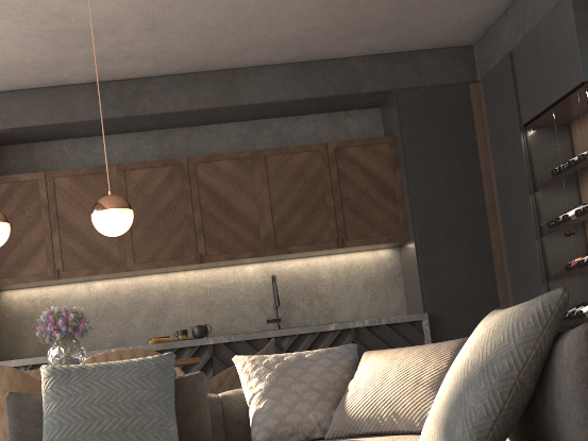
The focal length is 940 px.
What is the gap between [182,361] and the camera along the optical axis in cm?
480

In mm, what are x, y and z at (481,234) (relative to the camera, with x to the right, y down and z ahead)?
(1466, 118, 7565)

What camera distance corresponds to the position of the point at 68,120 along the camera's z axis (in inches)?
288

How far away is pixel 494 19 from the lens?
733 cm

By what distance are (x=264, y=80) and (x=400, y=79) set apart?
109cm

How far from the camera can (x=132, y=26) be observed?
6.39 m

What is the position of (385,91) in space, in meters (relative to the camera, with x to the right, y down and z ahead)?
(0.72, -1.02, 7.73)

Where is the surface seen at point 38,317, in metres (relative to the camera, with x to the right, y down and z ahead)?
(-2.08, 0.79, 7.50)

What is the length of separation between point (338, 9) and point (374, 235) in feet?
6.15

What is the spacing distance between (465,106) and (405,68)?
22.2 inches

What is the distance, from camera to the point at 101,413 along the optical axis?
332cm

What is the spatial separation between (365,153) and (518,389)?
5466 millimetres

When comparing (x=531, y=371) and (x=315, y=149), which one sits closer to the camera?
(x=531, y=371)

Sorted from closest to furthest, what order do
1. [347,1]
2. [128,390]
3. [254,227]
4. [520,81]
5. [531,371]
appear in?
1. [531,371]
2. [128,390]
3. [347,1]
4. [520,81]
5. [254,227]

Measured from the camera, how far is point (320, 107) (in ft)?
26.0

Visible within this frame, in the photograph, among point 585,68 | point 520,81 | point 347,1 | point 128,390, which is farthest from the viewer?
point 520,81

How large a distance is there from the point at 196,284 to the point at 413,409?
15.2ft

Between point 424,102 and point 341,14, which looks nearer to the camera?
point 341,14

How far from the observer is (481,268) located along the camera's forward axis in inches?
296

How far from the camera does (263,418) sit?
348cm

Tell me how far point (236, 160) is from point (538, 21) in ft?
8.06

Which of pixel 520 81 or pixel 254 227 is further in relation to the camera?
pixel 254 227

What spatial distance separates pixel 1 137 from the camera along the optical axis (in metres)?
7.47
